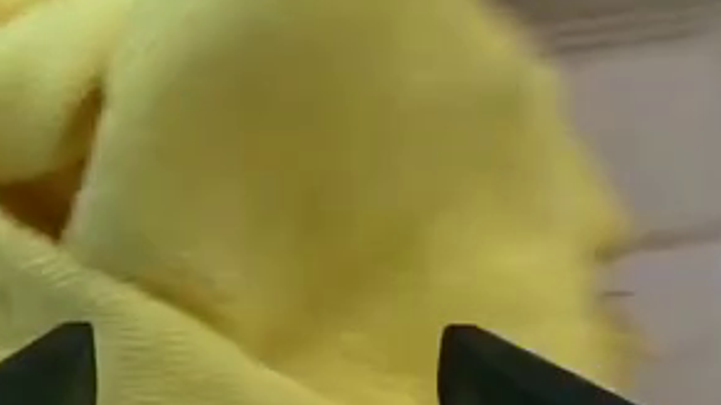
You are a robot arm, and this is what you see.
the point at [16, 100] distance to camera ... 134 mm
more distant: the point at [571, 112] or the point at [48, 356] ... the point at [571, 112]
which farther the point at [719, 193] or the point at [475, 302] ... the point at [719, 193]
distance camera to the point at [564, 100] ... 264 mm
